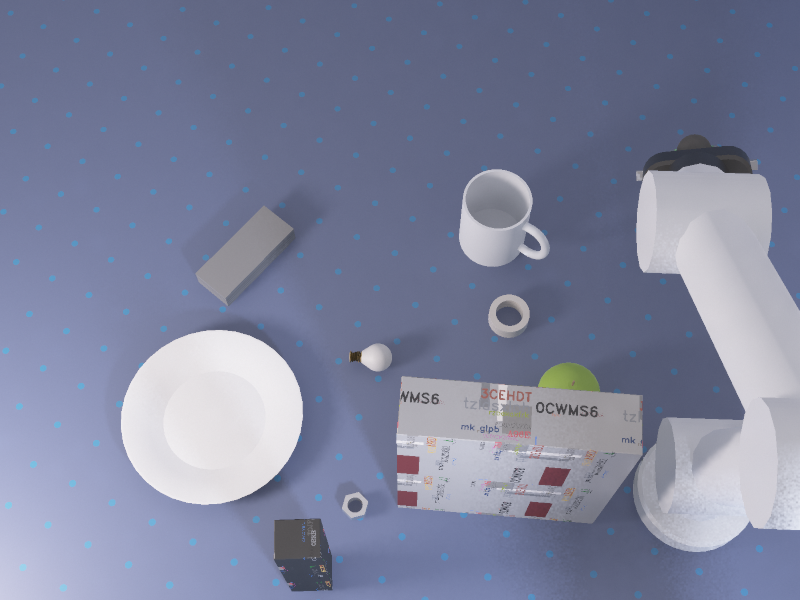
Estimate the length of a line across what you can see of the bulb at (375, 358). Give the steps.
Real size ≈ 4.9 cm
Edges: (349, 358), (391, 358)
Size in the image = 391 - 349 = 42 px
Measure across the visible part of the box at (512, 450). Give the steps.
Real size ≈ 21.3 cm
Edges: (397, 441), (637, 461)
Size in the image = √((637 - 397)² + (461 - 441)²) = 241 px
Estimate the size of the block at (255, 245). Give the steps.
Real size ≈ 12.2 cm
Edges: (210, 291), (281, 220)
Size in the image = √((281 - 210)² + (291 - 220)²) = 100 px
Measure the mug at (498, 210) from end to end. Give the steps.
Real size ≈ 11.2 cm
Edges: (492, 170), (507, 262)
Size in the image = √((507 - 492)² + (262 - 170)²) = 93 px
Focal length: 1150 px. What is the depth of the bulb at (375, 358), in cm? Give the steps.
Distance = focal length × real size / size in the image = 1150 × 4.9 / 42 = 134.2 cm
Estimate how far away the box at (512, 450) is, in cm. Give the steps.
Distance = focal length × real size / size in the image = 1150 × 21.3 / 241 = 101.6 cm
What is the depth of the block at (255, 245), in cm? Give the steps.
Distance = focal length × real size / size in the image = 1150 × 12.2 / 100 = 140.3 cm
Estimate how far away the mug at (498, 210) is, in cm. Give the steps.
Distance = focal length × real size / size in the image = 1150 × 11.2 / 93 = 138.5 cm
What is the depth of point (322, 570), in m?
1.115
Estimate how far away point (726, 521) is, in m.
1.223
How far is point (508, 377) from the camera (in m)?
1.323
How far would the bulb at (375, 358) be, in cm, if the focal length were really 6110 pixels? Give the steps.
Distance = focal length × real size / size in the image = 6110 × 4.9 / 42 = 712.8 cm
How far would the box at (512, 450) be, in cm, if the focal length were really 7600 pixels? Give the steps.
Distance = focal length × real size / size in the image = 7600 × 21.3 / 241 = 671.7 cm
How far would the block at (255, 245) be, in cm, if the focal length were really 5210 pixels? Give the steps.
Distance = focal length × real size / size in the image = 5210 × 12.2 / 100 = 635.6 cm
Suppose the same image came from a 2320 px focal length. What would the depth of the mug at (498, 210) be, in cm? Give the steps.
Distance = focal length × real size / size in the image = 2320 × 11.2 / 93 = 279.4 cm
